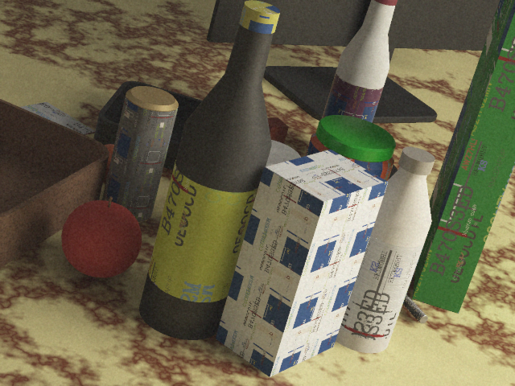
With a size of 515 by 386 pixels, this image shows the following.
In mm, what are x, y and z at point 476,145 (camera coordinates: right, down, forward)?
(211, -45, 1206)

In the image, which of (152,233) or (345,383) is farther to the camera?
(152,233)

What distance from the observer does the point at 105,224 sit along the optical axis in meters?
1.127

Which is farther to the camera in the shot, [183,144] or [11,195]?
[11,195]

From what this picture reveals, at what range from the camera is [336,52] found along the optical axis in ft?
6.378

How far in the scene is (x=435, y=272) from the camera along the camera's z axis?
1.265 meters

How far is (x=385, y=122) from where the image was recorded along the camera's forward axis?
171.6 centimetres

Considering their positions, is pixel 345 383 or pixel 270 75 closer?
pixel 345 383

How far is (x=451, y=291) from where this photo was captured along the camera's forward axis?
4.168 feet

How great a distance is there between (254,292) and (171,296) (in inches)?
2.88

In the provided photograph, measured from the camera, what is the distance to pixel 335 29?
66.71 inches

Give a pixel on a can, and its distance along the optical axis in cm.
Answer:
(141, 149), 123.2 cm

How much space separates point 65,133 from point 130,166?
0.103 meters

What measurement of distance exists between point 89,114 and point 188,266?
1.536 feet

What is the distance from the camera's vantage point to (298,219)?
3.392 ft

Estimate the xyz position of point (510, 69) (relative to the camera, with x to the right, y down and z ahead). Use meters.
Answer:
(0.237, -0.116, 1.171)

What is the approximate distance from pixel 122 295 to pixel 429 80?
0.920 metres

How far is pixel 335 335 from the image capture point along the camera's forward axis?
1.149 m
